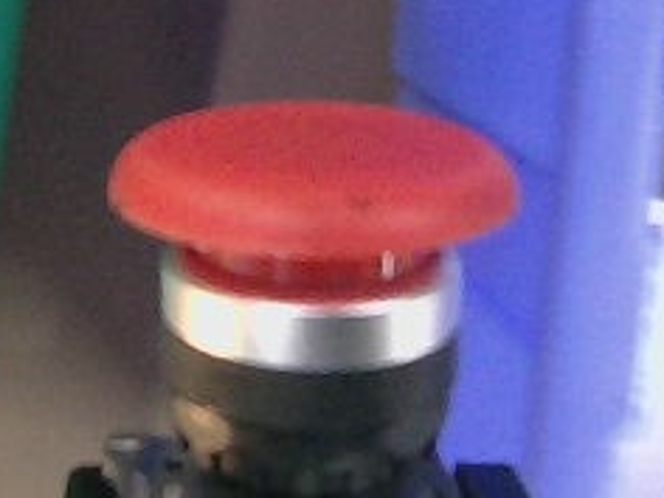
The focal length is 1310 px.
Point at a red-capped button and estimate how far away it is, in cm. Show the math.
Position in the image: (274, 181)
Edges: (111, 180), (513, 180)
Size in the image = 513 - 111 = 402 px
True size ≈ 4.3 cm
Distance = focal length × true size / size in the image = 1310 × 4.3 / 402 = 14.0 cm
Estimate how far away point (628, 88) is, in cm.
17.1
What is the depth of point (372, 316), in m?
0.127
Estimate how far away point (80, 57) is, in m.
0.303
